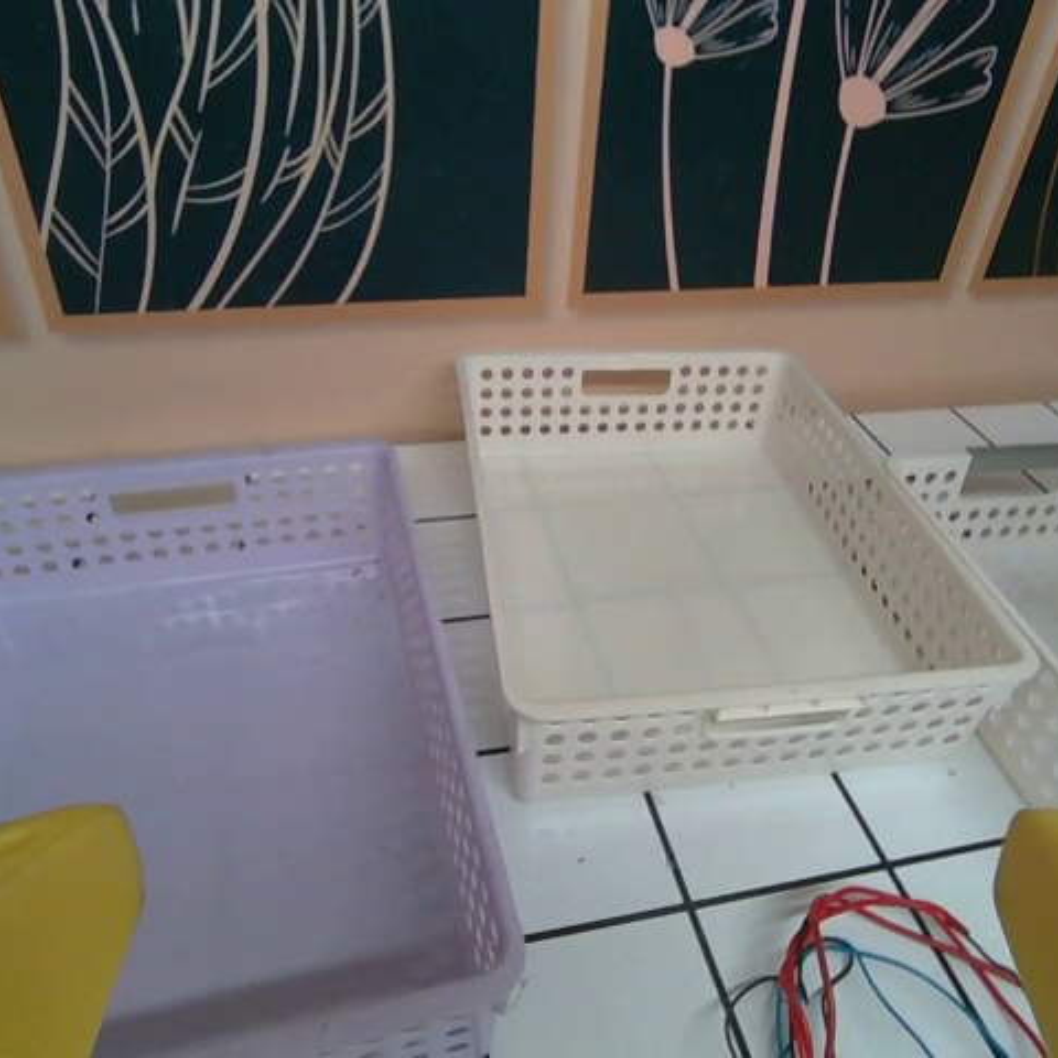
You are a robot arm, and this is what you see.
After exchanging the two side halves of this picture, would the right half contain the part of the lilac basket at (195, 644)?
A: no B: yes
B: yes
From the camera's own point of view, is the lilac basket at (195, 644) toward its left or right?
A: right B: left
B: left
